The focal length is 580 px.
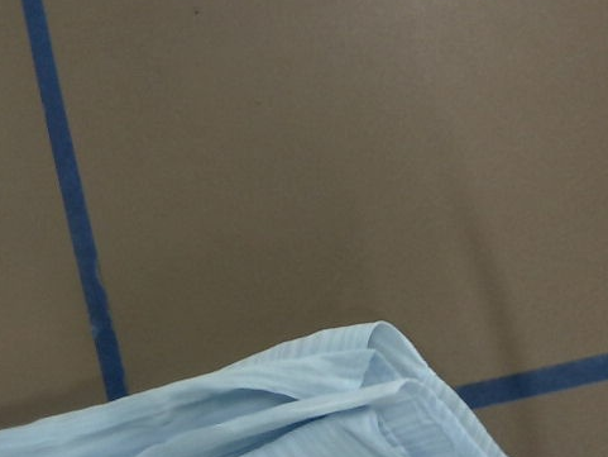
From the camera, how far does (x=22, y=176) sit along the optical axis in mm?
250

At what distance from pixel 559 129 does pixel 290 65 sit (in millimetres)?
111

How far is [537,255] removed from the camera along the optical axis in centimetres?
23.3

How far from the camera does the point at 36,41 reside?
25.5 cm

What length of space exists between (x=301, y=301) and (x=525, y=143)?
109 millimetres

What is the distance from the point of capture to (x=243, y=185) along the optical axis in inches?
9.56

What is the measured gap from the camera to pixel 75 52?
0.251 meters

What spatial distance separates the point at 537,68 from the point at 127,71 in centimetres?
17.0

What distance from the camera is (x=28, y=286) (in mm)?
246

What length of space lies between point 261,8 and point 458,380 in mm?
170

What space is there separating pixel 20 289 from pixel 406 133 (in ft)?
0.577

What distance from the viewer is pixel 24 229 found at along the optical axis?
248 mm

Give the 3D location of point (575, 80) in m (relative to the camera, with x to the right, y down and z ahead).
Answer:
(0.108, -0.059, 0.236)

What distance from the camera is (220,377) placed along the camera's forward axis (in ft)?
0.754

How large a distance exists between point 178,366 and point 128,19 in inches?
5.89

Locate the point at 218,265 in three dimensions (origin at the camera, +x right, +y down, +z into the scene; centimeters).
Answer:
(-3.6, 1.5, 24.1)

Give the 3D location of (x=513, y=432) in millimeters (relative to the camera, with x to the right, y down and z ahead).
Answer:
(80, 78, 229)

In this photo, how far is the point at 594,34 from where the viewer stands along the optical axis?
23.6 centimetres
